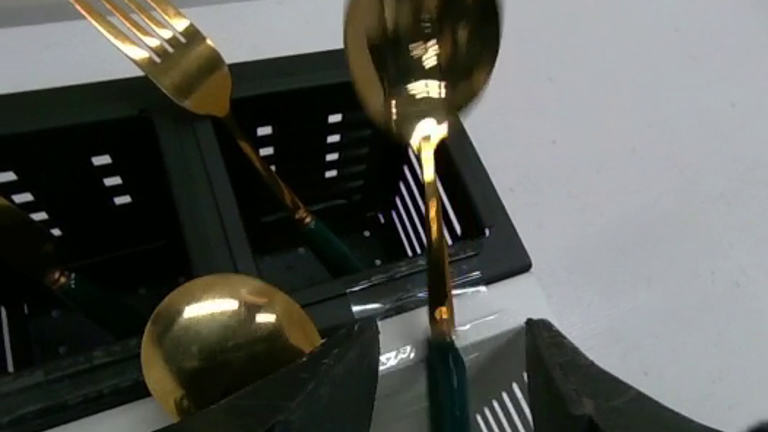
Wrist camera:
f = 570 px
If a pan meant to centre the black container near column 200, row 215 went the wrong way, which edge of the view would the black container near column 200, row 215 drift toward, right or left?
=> left
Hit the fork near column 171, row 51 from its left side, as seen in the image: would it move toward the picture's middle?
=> yes
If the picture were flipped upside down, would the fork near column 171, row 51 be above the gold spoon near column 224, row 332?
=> no
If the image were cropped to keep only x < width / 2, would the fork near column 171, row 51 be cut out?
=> no
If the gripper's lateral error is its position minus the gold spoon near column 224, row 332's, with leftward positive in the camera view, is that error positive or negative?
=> negative
